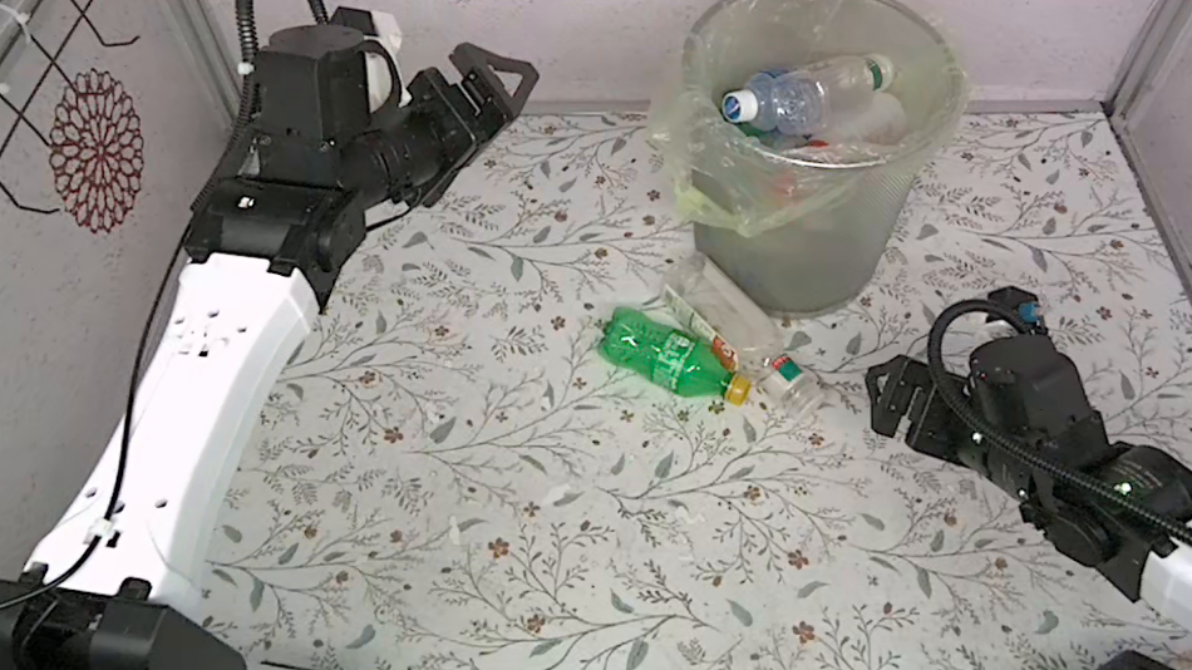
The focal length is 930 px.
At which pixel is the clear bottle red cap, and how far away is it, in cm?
(868, 122), 93.7 cm
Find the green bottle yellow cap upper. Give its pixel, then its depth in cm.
(685, 363), 93.1 cm
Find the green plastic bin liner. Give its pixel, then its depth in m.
(727, 173), 0.858 m
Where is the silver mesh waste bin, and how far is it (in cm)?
(817, 227), 95.6 cm
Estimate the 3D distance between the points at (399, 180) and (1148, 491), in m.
0.516
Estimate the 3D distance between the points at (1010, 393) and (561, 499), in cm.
45.6
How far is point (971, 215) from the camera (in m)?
1.132
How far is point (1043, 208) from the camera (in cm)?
113.7
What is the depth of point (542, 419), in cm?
95.5
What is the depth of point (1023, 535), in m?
0.880
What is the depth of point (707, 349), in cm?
96.3
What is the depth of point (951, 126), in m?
0.855
